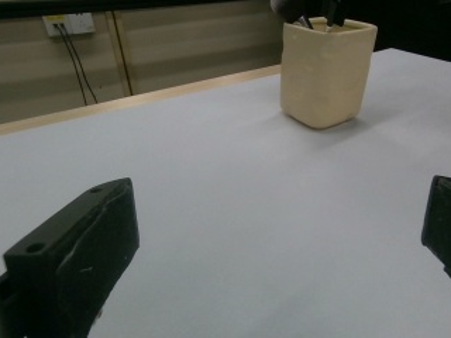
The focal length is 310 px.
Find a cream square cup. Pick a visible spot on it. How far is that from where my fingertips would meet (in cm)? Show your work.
Where the fingertips would meet: at (276, 189), depth ≈ 11.4 cm
Cream square cup: at (324, 62), depth ≈ 31.2 cm
Forward = object depth − fingertip depth = 31.2 − 11.4 = 19.8 cm
Right of the fingertips ≈ 6.7 cm
Down from the fingertips ≈ -11.6 cm
Total distance = √(forward² + right² + down²) = √(19.8² + 6.7² + (-11.6)²) = 23.9 cm
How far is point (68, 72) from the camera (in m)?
1.26
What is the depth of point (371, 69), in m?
0.56
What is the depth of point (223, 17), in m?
1.60
